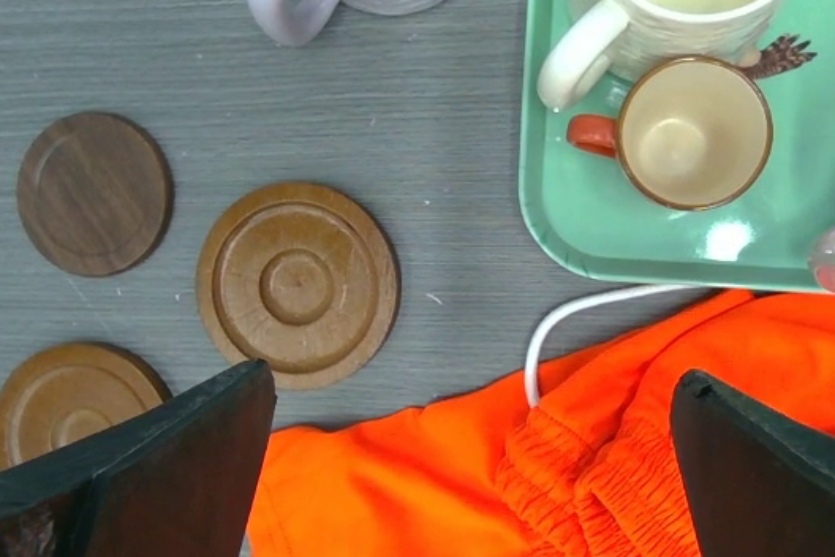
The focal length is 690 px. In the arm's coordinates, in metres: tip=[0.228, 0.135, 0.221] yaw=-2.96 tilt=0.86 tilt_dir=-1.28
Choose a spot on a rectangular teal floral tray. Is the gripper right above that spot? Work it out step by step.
Rectangular teal floral tray: pixel (622, 239)
Where the gripper would land: (522, 327)
Gap right in the picture ≈ 0.051 m
Gap up in the picture ≈ 0.046 m
Picture right, in the arm's axes = (cos(yaw), sin(yaw)) = (cos(-2.96), sin(-2.96)) = (-0.984, -0.181)
Picture up, in the arm's axes = (-sin(yaw), cos(yaw)) = (0.181, -0.984)
Move = gap right × picture right + gap up × picture up = 0.051 × (-0.984, -0.181) + 0.046 × (0.181, -0.984) = (-0.042, -0.054) m
Target = tip + move = (0.228, 0.135) + (-0.042, -0.054) = (0.186, 0.081) m
Distance to move = √((-0.042)² + (-0.054)²) = 0.068 m
Lined up (within 0.02 m)? 0.068 ≥ 0.02, so no
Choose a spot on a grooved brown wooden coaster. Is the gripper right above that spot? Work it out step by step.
Grooved brown wooden coaster: pixel (83, 386)
Where the gripper would land: (522, 327)
Gap right in the picture ≈ -0.242 m
Gap up in the picture ≈ -0.035 m
Picture right, in the arm's axes = (cos(yaw), sin(yaw)) = (cos(-2.96), sin(-2.96)) = (-0.984, -0.181)
Picture up, in the arm's axes = (-sin(yaw), cos(yaw)) = (0.181, -0.984)
Move = gap right × picture right + gap up × picture up = -0.242 × (-0.984, -0.181) + (-0.035) × (0.181, -0.984) = (0.232, 0.078) m
Target = tip + move = (0.228, 0.135) + (0.232, 0.078) = (0.460, 0.213) m
Distance to move = √(0.232² + 0.078²) = 0.245 m
Lined up (within 0.02 m)? 0.245 ≥ 0.02, so no
